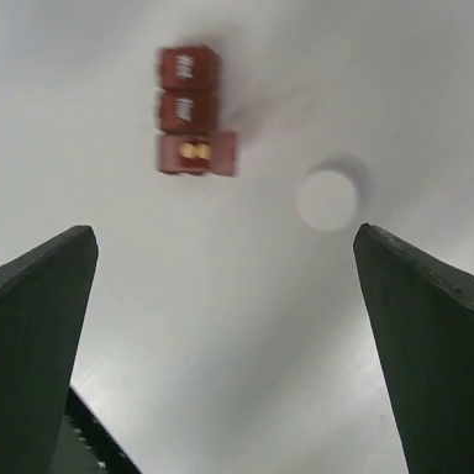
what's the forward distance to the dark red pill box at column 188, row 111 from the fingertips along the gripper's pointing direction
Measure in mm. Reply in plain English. The dark red pill box at column 188, row 111 lies ahead of the gripper tips, along the gripper axis, by 157 mm.
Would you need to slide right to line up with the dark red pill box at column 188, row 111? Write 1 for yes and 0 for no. 0
